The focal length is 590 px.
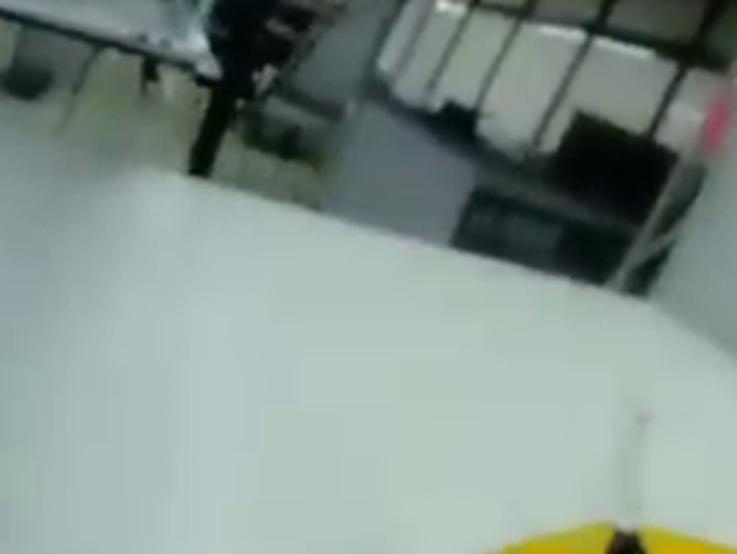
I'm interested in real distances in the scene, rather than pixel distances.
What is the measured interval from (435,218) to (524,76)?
2669mm

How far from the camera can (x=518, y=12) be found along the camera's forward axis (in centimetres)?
445.8

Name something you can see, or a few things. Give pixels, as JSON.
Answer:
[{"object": "white table", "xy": [95, 427]}]

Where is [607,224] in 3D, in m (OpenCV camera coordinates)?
(1.027, -0.230, 2.378)

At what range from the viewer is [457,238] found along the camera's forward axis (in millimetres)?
2181

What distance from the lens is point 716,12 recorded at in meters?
3.043

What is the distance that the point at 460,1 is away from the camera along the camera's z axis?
16.237 ft

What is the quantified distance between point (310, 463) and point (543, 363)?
0.305m

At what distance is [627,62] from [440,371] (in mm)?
3882

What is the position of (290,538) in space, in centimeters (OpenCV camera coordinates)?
(-4.2, 11.0, 24.0)

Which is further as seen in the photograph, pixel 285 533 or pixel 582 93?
pixel 582 93

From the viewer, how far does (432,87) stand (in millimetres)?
5150

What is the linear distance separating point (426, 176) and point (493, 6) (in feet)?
10.402

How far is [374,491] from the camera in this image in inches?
11.41

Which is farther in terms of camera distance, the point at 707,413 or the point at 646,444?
the point at 707,413

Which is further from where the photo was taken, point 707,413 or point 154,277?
point 707,413

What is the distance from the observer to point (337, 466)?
298 millimetres

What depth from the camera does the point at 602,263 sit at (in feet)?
8.139
